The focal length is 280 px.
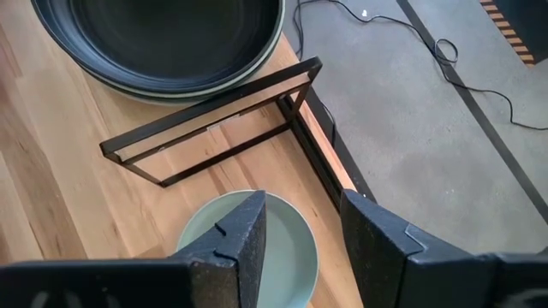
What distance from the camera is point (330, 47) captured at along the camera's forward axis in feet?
5.06

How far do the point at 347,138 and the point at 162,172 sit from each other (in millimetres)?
1157

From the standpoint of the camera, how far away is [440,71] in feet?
5.36

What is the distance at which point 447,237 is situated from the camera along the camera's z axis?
1.38 m

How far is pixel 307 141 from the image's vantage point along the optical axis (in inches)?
16.56

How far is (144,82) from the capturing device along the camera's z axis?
0.23 meters

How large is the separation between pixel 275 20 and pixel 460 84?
1.77m

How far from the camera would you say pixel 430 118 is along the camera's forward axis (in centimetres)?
153.9

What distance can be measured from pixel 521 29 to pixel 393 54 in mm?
1014

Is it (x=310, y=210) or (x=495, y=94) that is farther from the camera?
(x=495, y=94)

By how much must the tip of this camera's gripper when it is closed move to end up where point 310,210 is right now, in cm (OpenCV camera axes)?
(3.6, 6.3, 30.3)

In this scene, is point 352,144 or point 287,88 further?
point 352,144

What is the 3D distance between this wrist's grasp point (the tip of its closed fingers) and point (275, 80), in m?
0.17

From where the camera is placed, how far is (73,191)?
14.26 inches

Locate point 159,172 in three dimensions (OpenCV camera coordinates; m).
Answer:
(-0.166, 0.025, 0.387)

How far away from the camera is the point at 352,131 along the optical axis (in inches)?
56.48

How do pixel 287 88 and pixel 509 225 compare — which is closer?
pixel 287 88

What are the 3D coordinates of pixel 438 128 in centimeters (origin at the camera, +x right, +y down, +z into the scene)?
(87.7, -14.8, 153.4)

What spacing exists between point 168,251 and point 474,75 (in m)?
1.96

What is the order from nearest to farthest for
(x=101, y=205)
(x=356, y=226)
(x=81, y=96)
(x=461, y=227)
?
(x=356, y=226)
(x=101, y=205)
(x=81, y=96)
(x=461, y=227)

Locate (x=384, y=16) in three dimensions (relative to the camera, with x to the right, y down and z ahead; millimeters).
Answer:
(633, -829, 1663)

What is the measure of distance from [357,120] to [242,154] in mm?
1153

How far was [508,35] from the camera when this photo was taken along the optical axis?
1.81m

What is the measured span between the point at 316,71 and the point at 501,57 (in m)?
2.08

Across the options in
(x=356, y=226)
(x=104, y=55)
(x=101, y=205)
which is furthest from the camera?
(x=101, y=205)

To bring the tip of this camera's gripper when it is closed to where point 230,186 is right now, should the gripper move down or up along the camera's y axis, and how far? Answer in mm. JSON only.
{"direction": "down", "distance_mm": 28}

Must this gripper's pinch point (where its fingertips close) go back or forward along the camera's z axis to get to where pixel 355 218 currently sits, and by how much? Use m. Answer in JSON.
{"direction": "back", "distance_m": 0.020}
